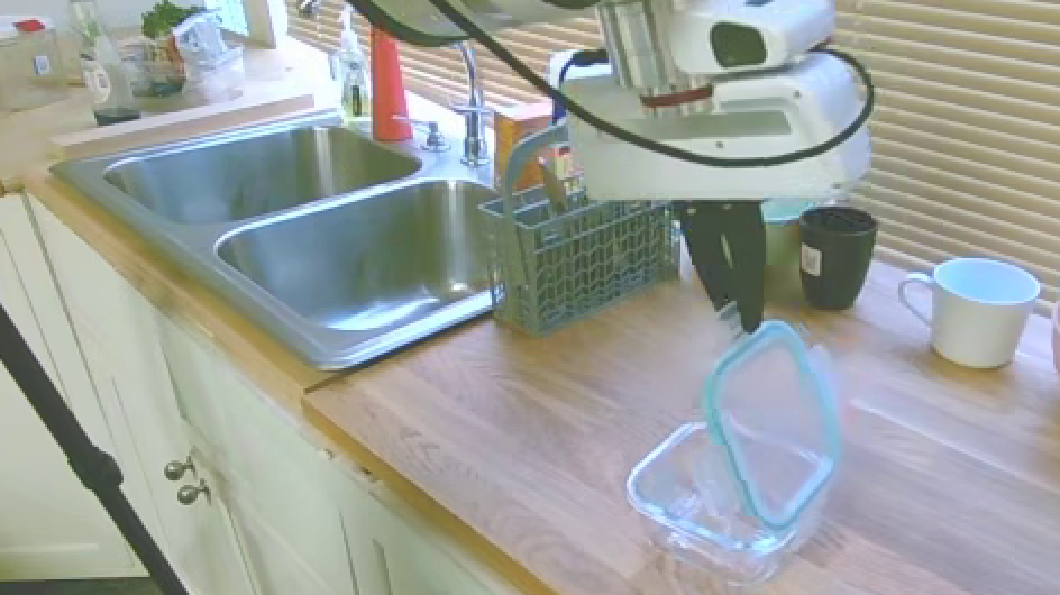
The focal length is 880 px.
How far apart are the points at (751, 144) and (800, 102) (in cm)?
4.5
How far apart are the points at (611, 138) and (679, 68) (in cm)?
9.4
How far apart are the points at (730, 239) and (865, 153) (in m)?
0.105
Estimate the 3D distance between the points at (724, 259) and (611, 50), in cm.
14.8
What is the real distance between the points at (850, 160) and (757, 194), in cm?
8.1
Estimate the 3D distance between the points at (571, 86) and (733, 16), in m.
0.155
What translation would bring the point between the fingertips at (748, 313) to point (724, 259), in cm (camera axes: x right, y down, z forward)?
-1.9, -3.4, -2.7
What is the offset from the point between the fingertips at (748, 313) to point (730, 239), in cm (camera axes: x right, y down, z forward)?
-1.5, -4.6, -3.9
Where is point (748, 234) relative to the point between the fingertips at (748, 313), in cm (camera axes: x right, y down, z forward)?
-0.5, -4.8, -4.4
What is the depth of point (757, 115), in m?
0.490
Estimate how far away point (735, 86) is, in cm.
47.3
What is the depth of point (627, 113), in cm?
54.3
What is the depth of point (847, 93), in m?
0.469
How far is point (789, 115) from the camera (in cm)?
47.8
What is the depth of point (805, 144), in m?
0.479
